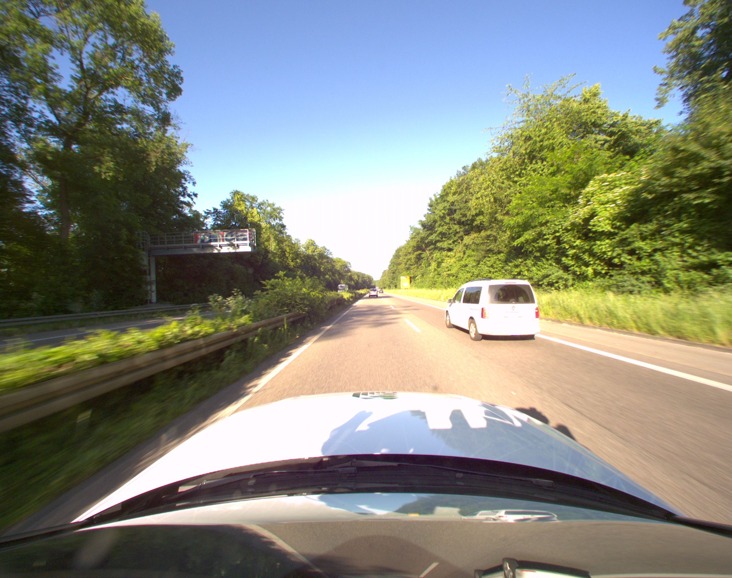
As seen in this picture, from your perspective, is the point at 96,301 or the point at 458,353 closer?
the point at 458,353

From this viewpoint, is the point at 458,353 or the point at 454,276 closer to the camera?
the point at 458,353

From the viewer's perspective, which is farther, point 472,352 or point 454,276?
point 454,276

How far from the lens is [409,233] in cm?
7268

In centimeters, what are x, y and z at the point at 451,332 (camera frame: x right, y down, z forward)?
(279, 154, 954)

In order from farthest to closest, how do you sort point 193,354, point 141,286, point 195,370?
1. point 141,286
2. point 195,370
3. point 193,354

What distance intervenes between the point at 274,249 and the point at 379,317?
6093 centimetres

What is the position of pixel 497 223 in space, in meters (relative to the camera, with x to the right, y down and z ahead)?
(11.66, -5.85, 25.23)

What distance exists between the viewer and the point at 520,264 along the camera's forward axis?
73.6 ft

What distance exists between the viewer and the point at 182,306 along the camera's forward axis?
2398cm

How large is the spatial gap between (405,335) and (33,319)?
1838cm

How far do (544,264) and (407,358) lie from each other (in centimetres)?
1709

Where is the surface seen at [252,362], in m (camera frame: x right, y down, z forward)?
(-2.37, 1.48, 5.48)

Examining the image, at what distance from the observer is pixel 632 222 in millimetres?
13386

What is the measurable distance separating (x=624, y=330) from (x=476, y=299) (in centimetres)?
556

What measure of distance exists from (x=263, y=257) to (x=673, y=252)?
4765cm

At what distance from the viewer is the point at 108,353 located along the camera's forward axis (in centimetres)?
298

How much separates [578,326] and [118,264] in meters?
34.4

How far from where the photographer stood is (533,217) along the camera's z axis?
19.1 m

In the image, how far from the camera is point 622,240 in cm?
1277

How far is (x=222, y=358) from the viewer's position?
17.6ft

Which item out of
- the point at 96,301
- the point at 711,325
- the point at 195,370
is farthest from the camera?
the point at 96,301

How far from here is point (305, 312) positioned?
1049 centimetres
